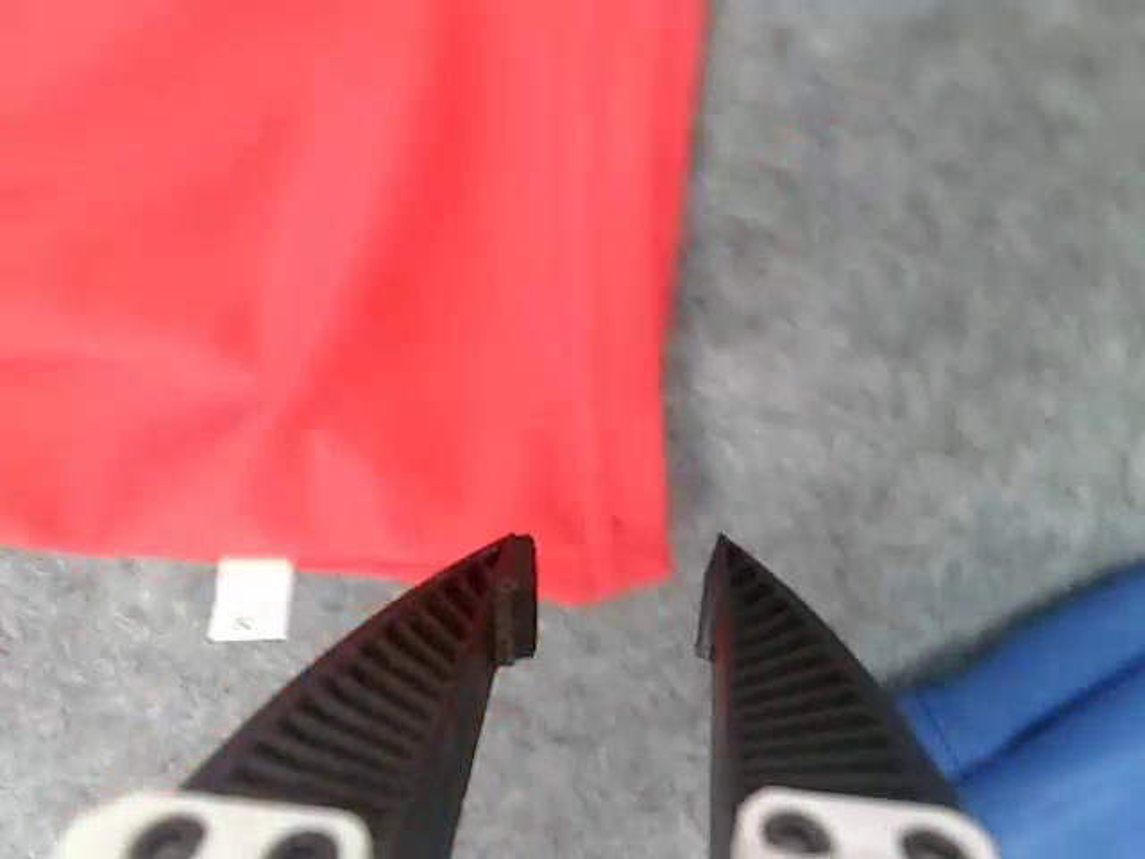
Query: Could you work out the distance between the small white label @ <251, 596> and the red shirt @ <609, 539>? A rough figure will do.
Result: 8 centimetres.
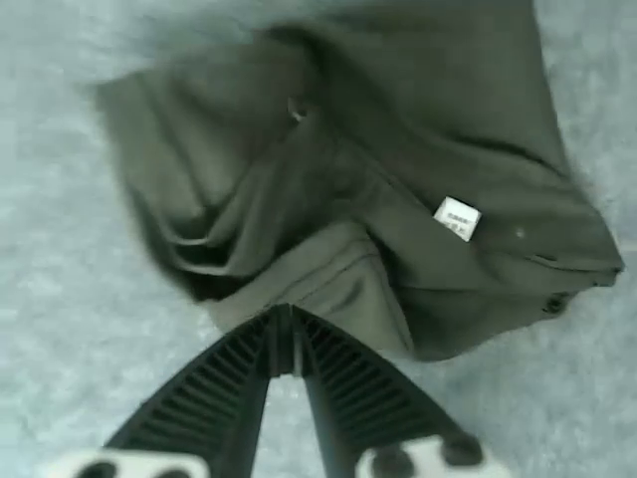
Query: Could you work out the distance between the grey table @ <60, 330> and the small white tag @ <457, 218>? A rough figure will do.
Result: 19 centimetres.
